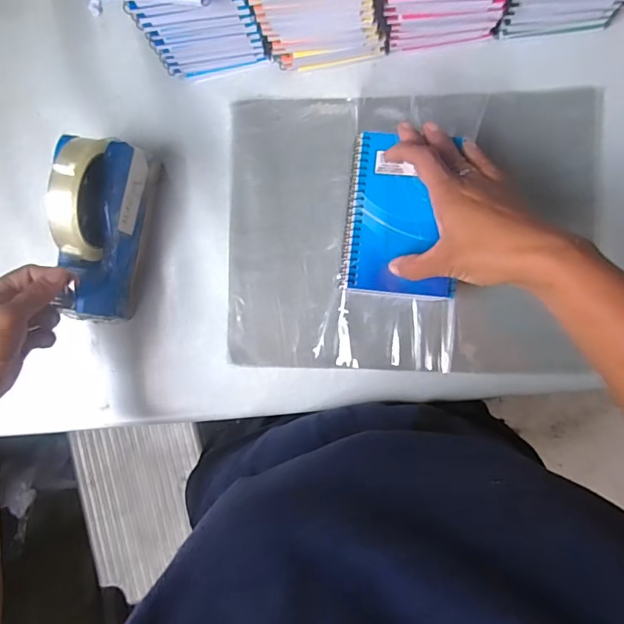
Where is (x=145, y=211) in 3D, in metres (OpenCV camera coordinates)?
(-0.161, -0.097, 0.442)

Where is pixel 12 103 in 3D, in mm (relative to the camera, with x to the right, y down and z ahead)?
(-305, -213, 452)

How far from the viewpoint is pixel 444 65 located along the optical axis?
1.487ft

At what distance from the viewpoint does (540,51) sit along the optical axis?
1.505ft

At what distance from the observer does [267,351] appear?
1.497 feet

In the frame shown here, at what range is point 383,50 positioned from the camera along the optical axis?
44.3 centimetres

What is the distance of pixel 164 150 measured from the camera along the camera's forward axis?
17.79 inches

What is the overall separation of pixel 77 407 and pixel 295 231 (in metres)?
0.269

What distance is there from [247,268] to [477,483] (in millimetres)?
277

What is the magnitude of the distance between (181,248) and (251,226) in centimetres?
7.2

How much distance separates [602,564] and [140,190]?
404 millimetres

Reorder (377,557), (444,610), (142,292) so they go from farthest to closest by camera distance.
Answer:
(142,292), (377,557), (444,610)

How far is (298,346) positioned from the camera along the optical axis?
0.455m

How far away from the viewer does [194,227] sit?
1.486 feet

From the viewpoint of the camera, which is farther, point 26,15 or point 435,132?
point 26,15

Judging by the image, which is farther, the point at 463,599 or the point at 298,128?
the point at 298,128

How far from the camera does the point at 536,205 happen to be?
44.8 centimetres

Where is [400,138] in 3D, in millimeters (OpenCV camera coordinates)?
(69, -141, 393)

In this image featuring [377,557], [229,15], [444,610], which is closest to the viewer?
[444,610]

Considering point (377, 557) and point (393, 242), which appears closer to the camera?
point (377, 557)

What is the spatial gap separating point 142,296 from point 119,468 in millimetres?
528

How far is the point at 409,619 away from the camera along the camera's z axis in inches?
7.66

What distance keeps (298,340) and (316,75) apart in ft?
0.827
